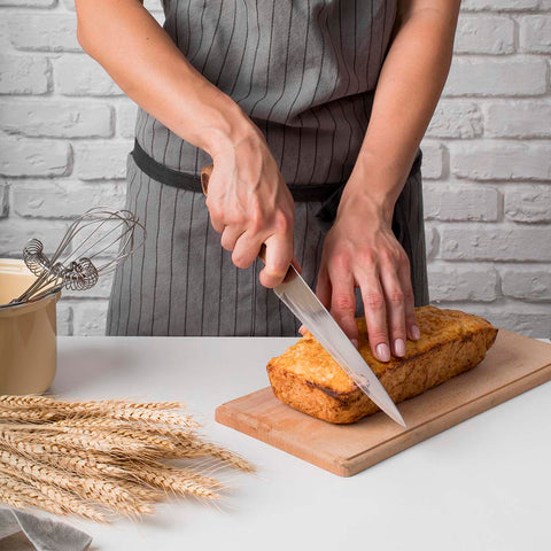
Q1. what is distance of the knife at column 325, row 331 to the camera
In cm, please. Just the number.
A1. 114.6

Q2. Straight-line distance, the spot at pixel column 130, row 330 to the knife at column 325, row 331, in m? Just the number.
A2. 0.394

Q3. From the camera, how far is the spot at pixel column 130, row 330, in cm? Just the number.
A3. 147.2

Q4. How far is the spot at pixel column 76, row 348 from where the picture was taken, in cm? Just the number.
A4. 130.9

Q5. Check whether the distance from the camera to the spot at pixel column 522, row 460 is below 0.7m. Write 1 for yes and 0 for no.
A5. 0

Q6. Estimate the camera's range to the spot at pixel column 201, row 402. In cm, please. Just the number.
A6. 118.0

